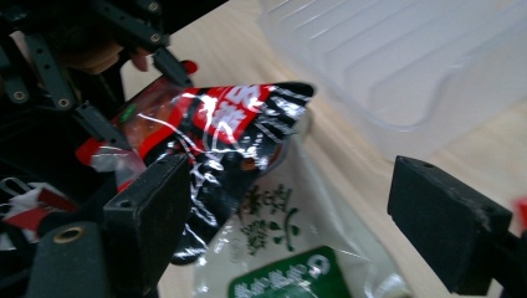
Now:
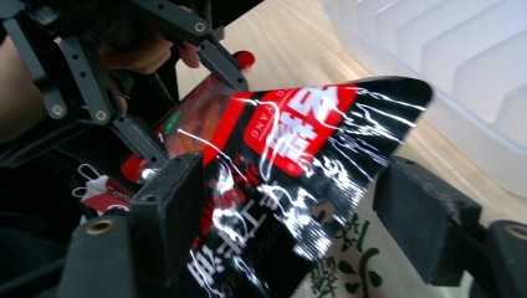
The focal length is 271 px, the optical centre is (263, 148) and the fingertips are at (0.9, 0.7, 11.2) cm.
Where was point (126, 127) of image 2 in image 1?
[88, 113]
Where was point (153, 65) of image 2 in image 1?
[101, 67]
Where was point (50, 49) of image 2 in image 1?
[9, 42]
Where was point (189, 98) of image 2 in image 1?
[143, 94]
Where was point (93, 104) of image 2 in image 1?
[57, 93]
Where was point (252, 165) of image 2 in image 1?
[199, 139]
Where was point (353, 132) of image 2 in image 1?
[269, 114]
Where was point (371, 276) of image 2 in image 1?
[292, 228]
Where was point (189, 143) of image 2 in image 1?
[146, 127]
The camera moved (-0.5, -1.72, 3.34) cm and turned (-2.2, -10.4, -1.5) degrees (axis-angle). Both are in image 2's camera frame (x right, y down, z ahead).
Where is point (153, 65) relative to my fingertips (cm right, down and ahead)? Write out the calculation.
Same point in image 1: (101, 67)
Lens distortion: small
Corrected for the turn = (101, 67) rotated by (2.2, 10.4, 1.5) degrees = (162, 60)
Disparity in x = 162 - 153 = 9 px, too small to triangulate
Depth ≈ 21.8 cm
Right of the camera = (x - centre x) · depth / focal length = (153 - 263) · 21.8 / 271 = -8.8 cm
Down from the camera = (y - centre y) · depth / focal length = (65 - 148) · 21.8 / 271 = -6.7 cm
Offset = (right, down, depth) - fingertips = (-8.8, -6.7, 21.8) - (0.9, 0.7, 11.2) = (-9.7, -7.4, 10.6) cm
Between the fingers? no
